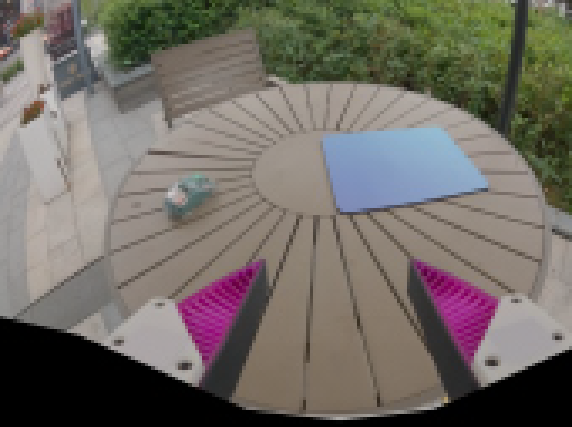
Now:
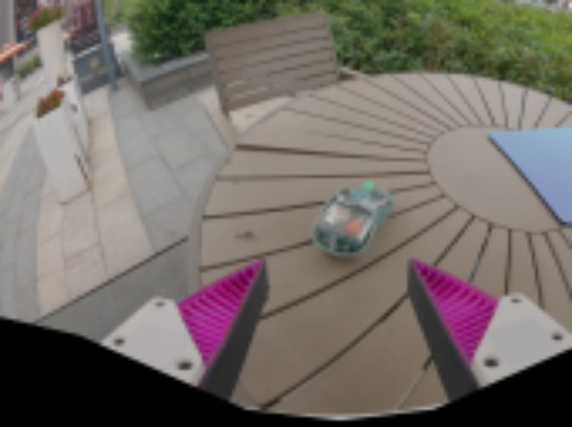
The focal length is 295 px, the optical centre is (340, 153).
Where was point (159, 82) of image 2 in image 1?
[130, 87]
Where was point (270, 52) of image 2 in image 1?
[204, 66]
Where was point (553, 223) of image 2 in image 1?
[333, 211]
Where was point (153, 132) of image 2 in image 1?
[124, 134]
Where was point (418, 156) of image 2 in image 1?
[253, 157]
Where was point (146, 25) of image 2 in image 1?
[117, 32]
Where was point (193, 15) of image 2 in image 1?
[160, 21]
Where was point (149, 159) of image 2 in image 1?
[120, 159]
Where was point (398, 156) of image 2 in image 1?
[239, 157]
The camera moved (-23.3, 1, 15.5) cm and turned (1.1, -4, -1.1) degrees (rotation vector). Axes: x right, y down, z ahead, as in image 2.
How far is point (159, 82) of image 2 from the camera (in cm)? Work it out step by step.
Match in image 1: (130, 87)
Lens distortion: too large to triangulate
Depth ≈ 245.7 cm
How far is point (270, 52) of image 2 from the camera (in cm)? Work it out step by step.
Match in image 1: (204, 66)
Lens distortion: too large to triangulate
Depth ≈ 98.3 cm
